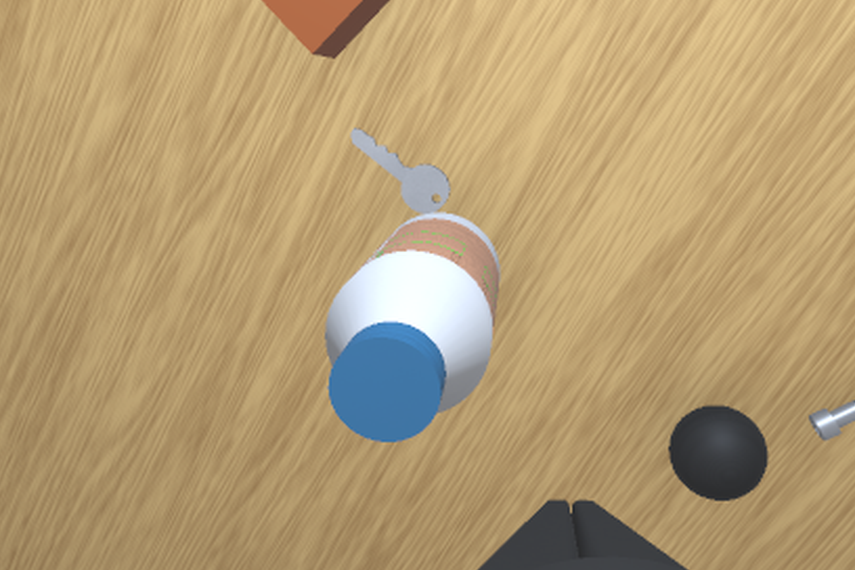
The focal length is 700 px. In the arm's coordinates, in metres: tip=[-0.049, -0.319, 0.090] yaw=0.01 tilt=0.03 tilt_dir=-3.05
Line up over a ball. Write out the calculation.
Ball: at (717, 453)
Where the gripper would land: (547, 318)
Error right in the picture ~ 0.068 m
Error up in the picture ~ -0.043 m
Picture right, in the arm's axes = (cos(yaw), sin(yaw)) = (cos(0.01), sin(0.01)) = (1.000, 0.010)
Picture up, in the arm's axes = (-sin(yaw), cos(yaw)) = (-0.010, 1.000)
Move = error right * picture right + error up * picture up = 0.068 * (1.000, 0.010) + (-0.043) * (-0.010, 1.000) = (0.068, -0.042) m
Target = tip + move = (-0.049, -0.319) + (0.068, -0.042) = (0.019, -0.361) m
Distance to move = sqrt(0.068**2 + (-0.042)**2) = 0.080 m
Lined up before the move (within 0.02 m)? 0.080 >= 0.02, so no
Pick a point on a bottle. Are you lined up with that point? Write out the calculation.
Bottle: at (413, 327)
Where the gripper would land: (547, 318)
Error right in the picture ~ -0.042 m
Error up in the picture ~ 0.033 m
Picture right, in the arm's axes = (cos(yaw), sin(yaw)) = (cos(0.01), sin(0.01)) = (1.000, 0.010)
Picture up, in the arm's axes = (-sin(yaw), cos(yaw)) = (-0.010, 1.000)
Move = error right * picture right + error up * picture up = -0.042 * (1.000, 0.010) + 0.033 * (-0.010, 1.000) = (-0.042, 0.033) m
Target = tip + move = (-0.049, -0.319) + (-0.042, 0.033) = (-0.091, -0.286) m
Distance to move = sqrt((-0.042)**2 + 0.033**2) = 0.053 m
Lined up (within 0.02 m)? 0.053 >= 0.02, so no
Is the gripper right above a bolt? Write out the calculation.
Bolt: at (851, 411)
Where the gripper would land: (547, 318)
Error right in the picture ~ 0.131 m
Error up in the picture ~ -0.035 m
Picture right, in the arm's axes = (cos(yaw), sin(yaw)) = (cos(0.01), sin(0.01)) = (1.000, 0.010)
Picture up, in the arm's axes = (-sin(yaw), cos(yaw)) = (-0.010, 1.000)
Move = error right * picture right + error up * picture up = 0.131 * (1.000, 0.010) + (-0.035) * (-0.010, 1.000) = (0.131, -0.034) m
Target = tip + move = (-0.049, -0.319) + (0.131, -0.034) = (0.082, -0.353) m
Distance to move = sqrt(0.131**2 + (-0.034)**2) = 0.135 m
Lined up (within 0.02 m)? 0.135 >= 0.02, so no
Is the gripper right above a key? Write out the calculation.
Key: at (411, 179)
Where the gripper would land: (547, 318)
Error right in the picture ~ -0.059 m
Error up in the picture ~ 0.061 m
Picture right, in the arm's axes = (cos(yaw), sin(yaw)) = (cos(0.01), sin(0.01)) = (1.000, 0.010)
Picture up, in the arm's axes = (-sin(yaw), cos(yaw)) = (-0.010, 1.000)
Move = error right * picture right + error up * picture up = -0.059 * (1.000, 0.010) + 0.061 * (-0.010, 1.000) = (-0.060, 0.060) m
Target = tip + move = (-0.049, -0.319) + (-0.060, 0.060) = (-0.109, -0.259) m
Distance to move = sqrt((-0.060)**2 + 0.060**2) = 0.085 m
Lined up (within 0.02 m)? 0.085 >= 0.02, so no
